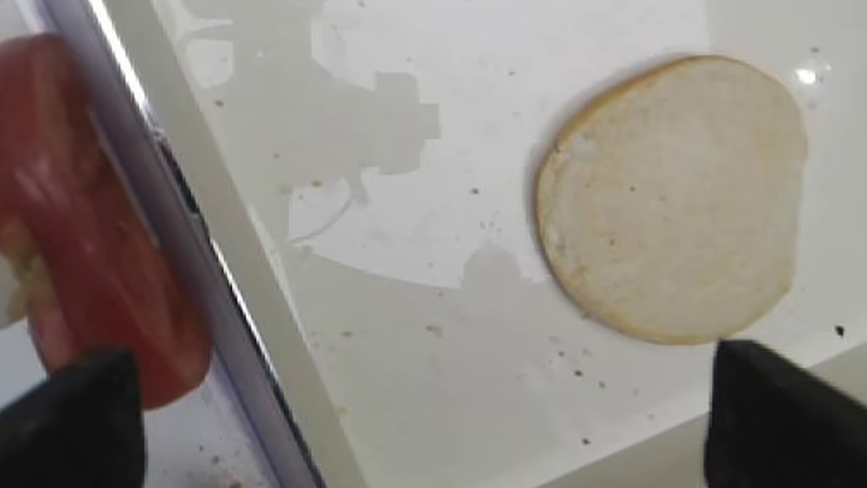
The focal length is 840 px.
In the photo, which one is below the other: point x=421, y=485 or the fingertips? Point x=421, y=485 appears below the fingertips in the photo.
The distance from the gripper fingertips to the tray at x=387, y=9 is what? 14.5 centimetres from the fingertips.
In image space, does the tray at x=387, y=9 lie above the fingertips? Yes.
